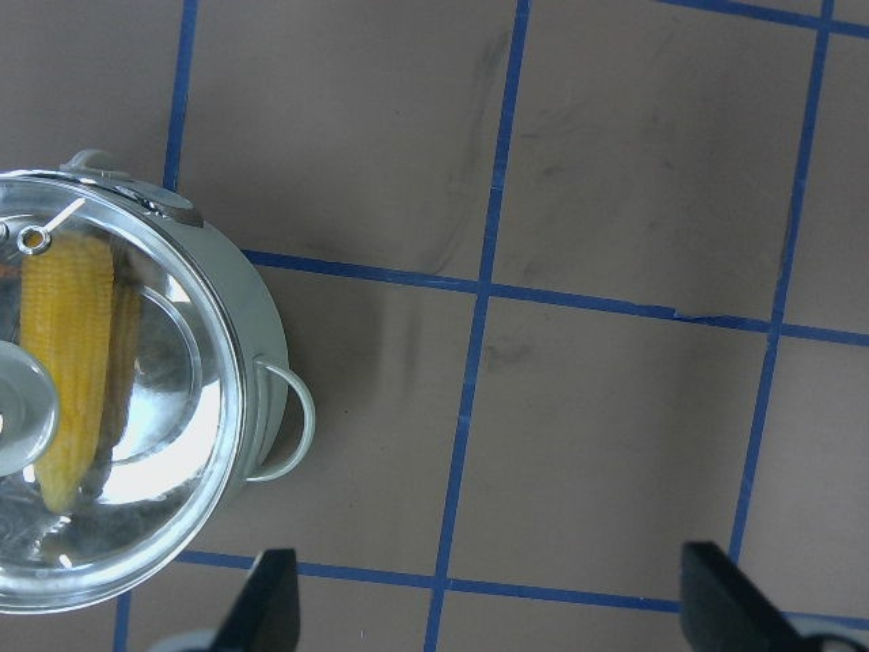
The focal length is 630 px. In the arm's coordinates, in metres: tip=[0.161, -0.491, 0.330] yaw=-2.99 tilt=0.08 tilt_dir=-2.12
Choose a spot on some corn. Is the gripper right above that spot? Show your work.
Corn: pixel (68, 355)
Where the gripper would land: (433, 388)
Error right in the image ≈ -0.224 m
Error up in the image ≈ 0.037 m
Image right, in the arm's axes = (cos(yaw), sin(yaw)) = (cos(-2.99), sin(-2.99)) = (-0.989, -0.151)
Image up, in the arm's axes = (-sin(yaw), cos(yaw)) = (0.151, -0.989)
Move = error right × image right + error up × image up = -0.224 × (-0.989, -0.151) + 0.037 × (0.151, -0.989) = (0.227, -0.003) m
New position = tip + move = (0.161, -0.491) + (0.227, -0.003) = (0.388, -0.494) m
Distance to move = √(0.227² + (-0.003)²) = 0.227 m
Lined up (within 0.02 m)? 0.227 ≥ 0.02, so no
